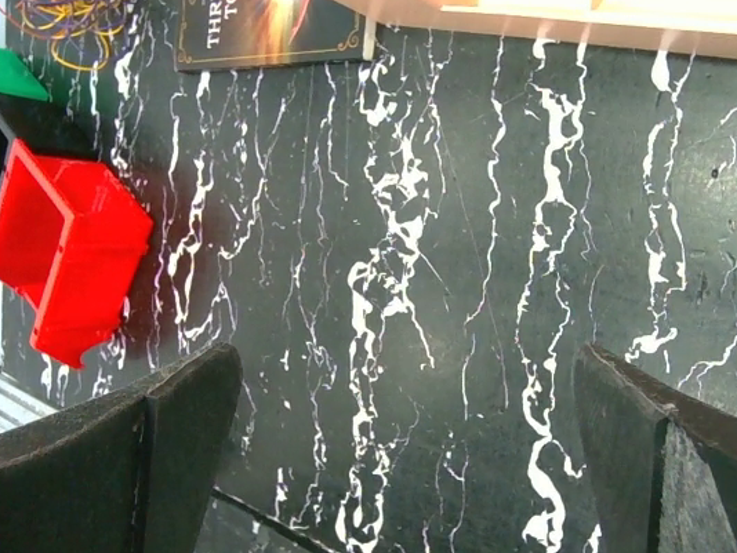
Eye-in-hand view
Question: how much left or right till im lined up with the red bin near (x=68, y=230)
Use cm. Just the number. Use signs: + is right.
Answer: -28.2

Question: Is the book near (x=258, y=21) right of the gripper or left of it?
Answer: left

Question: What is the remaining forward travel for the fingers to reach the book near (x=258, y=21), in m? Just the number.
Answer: 0.356

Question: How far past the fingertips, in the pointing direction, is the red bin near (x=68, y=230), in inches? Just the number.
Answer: 10.3

